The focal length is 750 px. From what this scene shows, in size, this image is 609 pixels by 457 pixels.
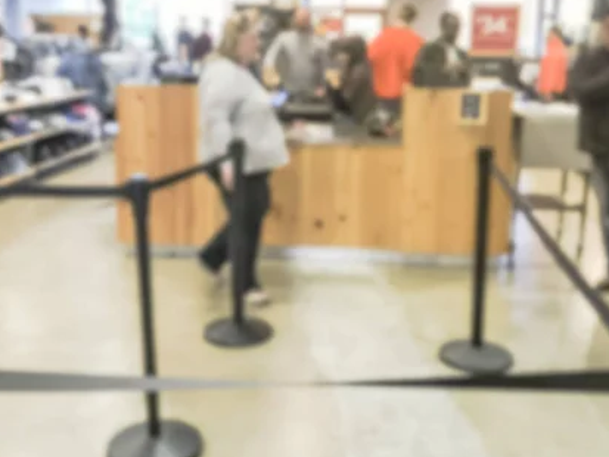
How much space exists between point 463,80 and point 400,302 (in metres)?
1.52

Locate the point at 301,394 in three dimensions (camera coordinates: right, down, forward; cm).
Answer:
(-1, 69, 318)

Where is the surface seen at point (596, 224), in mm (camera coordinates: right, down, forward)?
(2378, -31, 6139)

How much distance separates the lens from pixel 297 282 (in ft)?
15.0

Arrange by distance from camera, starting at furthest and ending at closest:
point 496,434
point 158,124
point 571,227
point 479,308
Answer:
point 571,227 > point 158,124 > point 479,308 > point 496,434

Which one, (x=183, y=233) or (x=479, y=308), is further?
(x=183, y=233)

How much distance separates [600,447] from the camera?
2799 mm

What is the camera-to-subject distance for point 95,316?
4010mm

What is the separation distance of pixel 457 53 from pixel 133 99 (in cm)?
245

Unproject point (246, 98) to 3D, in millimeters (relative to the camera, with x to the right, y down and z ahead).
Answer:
(-280, -636, 3650)

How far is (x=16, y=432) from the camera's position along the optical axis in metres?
2.86

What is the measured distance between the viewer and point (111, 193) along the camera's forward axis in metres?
2.75

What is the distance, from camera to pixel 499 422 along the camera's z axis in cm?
297

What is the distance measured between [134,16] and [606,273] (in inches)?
656

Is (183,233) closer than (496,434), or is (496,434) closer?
(496,434)

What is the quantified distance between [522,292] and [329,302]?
1159 millimetres

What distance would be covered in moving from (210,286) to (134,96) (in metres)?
1.34

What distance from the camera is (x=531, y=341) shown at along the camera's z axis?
374 centimetres

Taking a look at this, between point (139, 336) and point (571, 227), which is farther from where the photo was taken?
point (571, 227)

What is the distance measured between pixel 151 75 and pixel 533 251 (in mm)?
7550

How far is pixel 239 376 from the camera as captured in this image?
3328 mm

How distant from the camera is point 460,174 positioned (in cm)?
466

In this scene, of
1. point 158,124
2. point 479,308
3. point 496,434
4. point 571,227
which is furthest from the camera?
point 571,227
